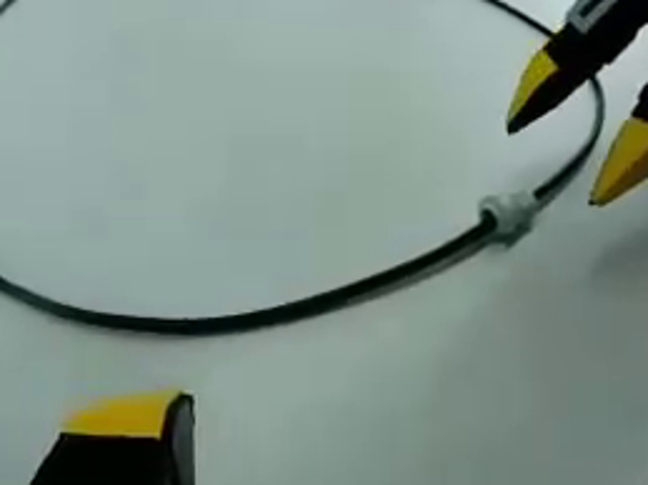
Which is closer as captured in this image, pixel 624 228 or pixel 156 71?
pixel 624 228

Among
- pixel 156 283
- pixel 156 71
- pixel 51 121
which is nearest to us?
pixel 156 283

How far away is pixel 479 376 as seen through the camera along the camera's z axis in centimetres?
21.7

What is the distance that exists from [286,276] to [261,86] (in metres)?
0.15

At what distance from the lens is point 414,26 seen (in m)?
0.41

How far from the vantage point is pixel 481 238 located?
0.26m

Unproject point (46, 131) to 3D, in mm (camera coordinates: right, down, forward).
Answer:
(-181, -61, 300)

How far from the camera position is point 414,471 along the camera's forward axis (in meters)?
0.19

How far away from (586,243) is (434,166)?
0.326 ft

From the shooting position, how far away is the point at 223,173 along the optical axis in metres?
0.29

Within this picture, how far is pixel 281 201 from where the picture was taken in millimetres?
278

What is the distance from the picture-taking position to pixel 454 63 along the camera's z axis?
0.38m

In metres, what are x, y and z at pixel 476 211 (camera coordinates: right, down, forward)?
(0.083, -0.017, 0.280)

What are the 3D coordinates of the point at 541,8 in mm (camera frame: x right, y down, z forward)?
(215, -240, 469)

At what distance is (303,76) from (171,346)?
21.2 cm

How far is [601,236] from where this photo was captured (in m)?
0.27

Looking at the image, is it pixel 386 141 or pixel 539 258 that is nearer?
pixel 539 258

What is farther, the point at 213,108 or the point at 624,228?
the point at 213,108

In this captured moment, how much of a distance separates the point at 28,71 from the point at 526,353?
377mm

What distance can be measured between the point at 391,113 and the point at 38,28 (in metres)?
0.31

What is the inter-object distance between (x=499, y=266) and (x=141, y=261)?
0.580 ft

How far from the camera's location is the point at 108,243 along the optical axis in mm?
252

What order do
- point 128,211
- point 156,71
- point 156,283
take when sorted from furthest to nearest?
point 156,71 > point 128,211 > point 156,283
